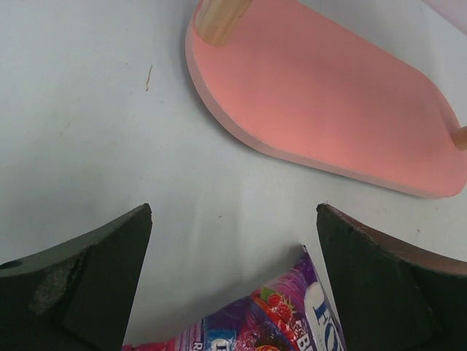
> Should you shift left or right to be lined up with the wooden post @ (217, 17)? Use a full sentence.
With respect to the fingers, the wooden post @ (217, 17) is located on the left.
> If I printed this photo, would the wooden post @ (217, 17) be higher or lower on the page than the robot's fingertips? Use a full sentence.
In the photo, the wooden post @ (217, 17) appears higher than the robot's fingertips.
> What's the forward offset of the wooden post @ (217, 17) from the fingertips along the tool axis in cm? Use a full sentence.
The forward offset of the wooden post @ (217, 17) from the gripper's fingertips along the approach axis is 13.8 cm.
